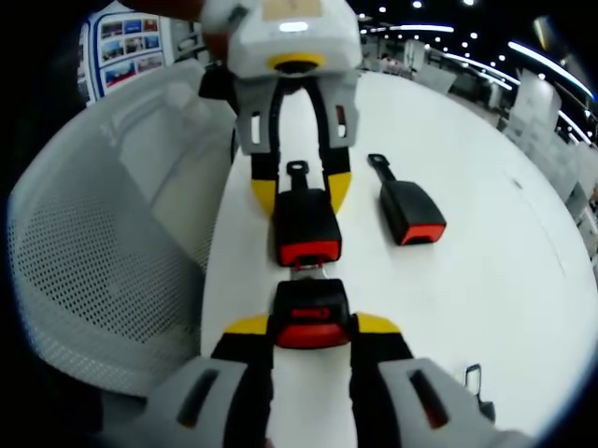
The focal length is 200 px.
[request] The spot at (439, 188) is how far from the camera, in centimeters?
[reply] 22 centimeters
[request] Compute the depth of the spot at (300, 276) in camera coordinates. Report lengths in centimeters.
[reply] 15 centimeters
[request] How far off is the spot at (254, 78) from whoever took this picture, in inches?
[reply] 4 inches
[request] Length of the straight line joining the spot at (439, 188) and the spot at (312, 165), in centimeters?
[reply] 18 centimeters
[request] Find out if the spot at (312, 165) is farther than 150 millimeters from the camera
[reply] yep
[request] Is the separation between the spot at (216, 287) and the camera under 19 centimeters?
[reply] yep
